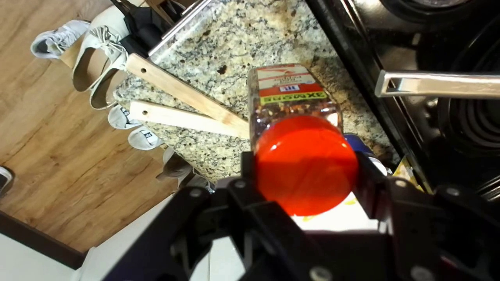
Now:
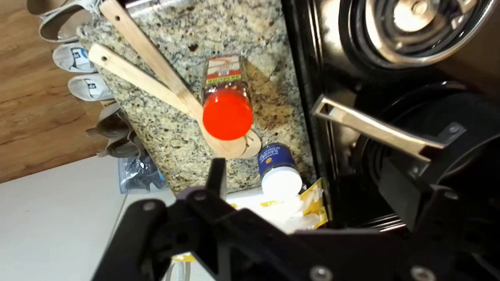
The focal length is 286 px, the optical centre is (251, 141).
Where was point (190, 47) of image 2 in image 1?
[220, 71]
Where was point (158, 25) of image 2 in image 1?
[181, 61]
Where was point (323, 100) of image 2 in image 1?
[386, 75]
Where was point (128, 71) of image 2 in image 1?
[170, 116]
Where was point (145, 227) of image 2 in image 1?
on the gripper
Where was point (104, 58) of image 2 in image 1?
[144, 112]
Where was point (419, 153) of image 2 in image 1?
out of view
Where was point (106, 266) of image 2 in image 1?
on the gripper
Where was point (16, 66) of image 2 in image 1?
[86, 138]
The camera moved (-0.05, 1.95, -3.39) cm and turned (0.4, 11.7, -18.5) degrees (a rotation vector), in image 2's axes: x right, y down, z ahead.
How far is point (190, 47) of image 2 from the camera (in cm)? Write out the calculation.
In image 1: (220, 71)
Lens distortion: small
Without the rotation = (220, 71) rotated by (-0.4, -11.7, 18.5) degrees = (185, 55)
Parallax in y = 55 − 47 = 8 px, too small to triangulate
Depth by eye ≈ 41.1 cm
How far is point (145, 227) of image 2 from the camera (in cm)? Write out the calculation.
In image 1: it moves with the camera, so can't triangulate
Depth by eye ≈ 9.5 cm
